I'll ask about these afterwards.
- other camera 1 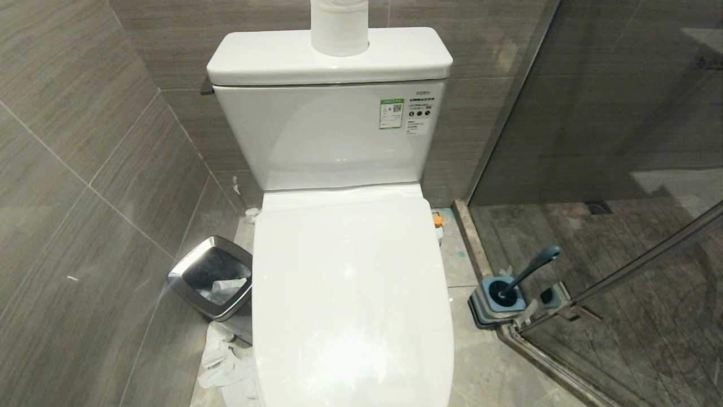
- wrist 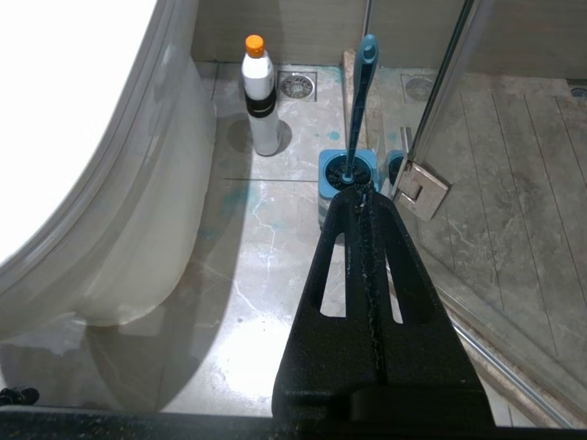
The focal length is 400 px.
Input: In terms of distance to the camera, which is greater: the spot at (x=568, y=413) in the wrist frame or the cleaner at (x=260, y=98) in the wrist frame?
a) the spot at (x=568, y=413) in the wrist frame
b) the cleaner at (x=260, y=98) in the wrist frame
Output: b
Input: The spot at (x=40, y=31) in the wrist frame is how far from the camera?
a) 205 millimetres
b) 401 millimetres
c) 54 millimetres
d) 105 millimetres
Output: b
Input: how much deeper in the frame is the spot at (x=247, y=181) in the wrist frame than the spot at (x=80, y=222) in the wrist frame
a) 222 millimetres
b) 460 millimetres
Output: b
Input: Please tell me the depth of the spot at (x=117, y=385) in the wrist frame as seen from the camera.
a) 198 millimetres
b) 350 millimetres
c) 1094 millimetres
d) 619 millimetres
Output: d
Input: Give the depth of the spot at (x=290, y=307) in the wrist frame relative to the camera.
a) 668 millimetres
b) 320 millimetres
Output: a
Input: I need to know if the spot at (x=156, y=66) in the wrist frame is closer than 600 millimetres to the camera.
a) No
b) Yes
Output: b
